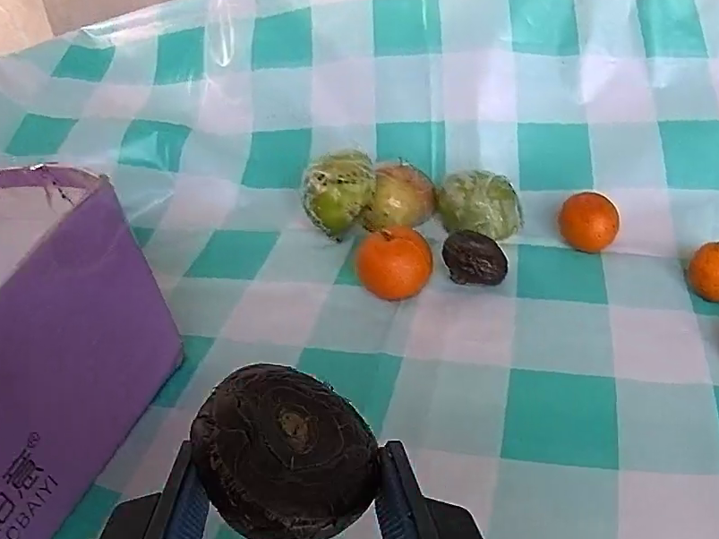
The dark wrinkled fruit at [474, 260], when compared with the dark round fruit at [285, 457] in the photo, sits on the right.
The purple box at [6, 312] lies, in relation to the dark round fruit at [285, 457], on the left side of it in the image.
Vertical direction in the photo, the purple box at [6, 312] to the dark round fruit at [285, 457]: down.
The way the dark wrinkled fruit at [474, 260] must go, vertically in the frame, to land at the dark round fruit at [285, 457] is down.
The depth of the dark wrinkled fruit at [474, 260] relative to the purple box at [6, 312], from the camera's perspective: farther.
